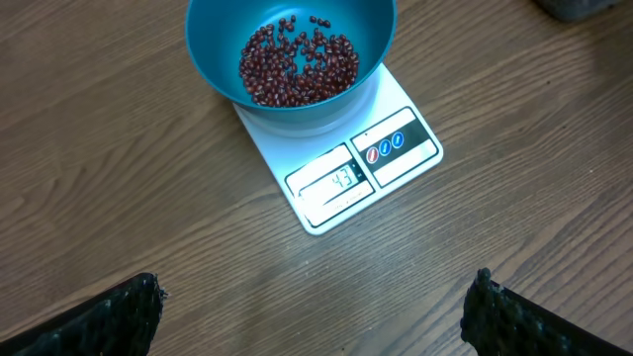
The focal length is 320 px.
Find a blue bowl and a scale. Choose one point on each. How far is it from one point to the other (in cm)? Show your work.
Blue bowl: at (223, 21), depth: about 29.1 cm
Scale: at (341, 159), depth: about 30.6 cm
Gap across the image: about 16.6 cm
Depth gap = 30.6 - 29.1 = 1.5 cm
Distance = sqrt(gap across the image^2 + depth gap^2) = sqrt(16.6^2 + 1.5^2) = 16.7 cm
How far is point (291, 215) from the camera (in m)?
0.316
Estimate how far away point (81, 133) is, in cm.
35.5
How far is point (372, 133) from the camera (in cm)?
31.0
